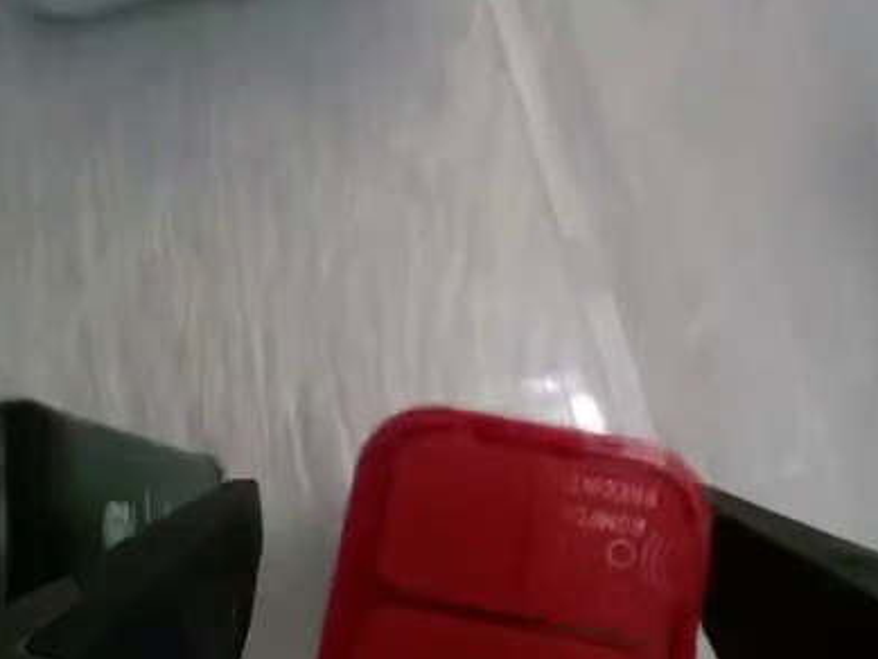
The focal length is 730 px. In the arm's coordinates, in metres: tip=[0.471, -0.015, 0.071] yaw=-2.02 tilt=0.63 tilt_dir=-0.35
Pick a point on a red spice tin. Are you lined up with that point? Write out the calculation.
Red spice tin: pixel (508, 587)
Spot straight below the gripper: (476, 512)
Gap right in the image ~ 0.003 m
Gap up in the image ~ -0.011 m
Image right, in the arm's axes = (cos(yaw), sin(yaw)) = (cos(-2.02), sin(-2.02)) = (-0.434, -0.901)
Image up, in the arm's axes = (-sin(yaw), cos(yaw)) = (0.901, -0.434)
Move = gap right * image right + gap up * image up = 0.003 * (-0.434, -0.901) + (-0.011) * (0.901, -0.434) = (-0.011, 0.002) m
Goal = tip + move = (0.471, -0.015) + (-0.011, 0.002) = (0.460, -0.013) m
Length of the move = sqrt((-0.011)**2 + 0.002**2) = 0.011 m
Lined up (within 0.02 m)? 0.011 < 0.02, so yes
